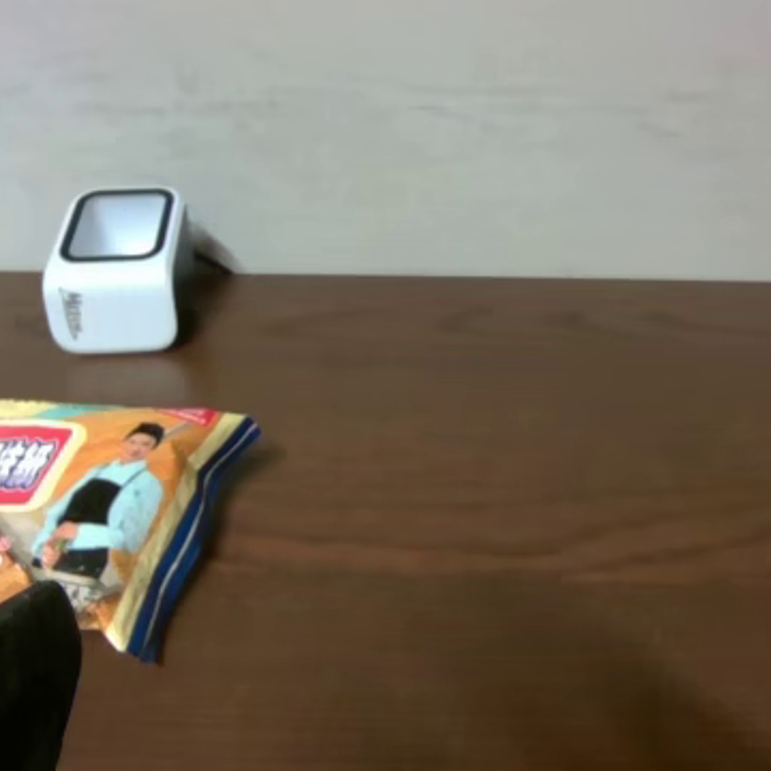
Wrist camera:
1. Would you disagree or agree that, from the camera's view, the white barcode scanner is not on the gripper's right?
Agree.
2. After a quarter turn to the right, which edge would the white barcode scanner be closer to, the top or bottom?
Top.
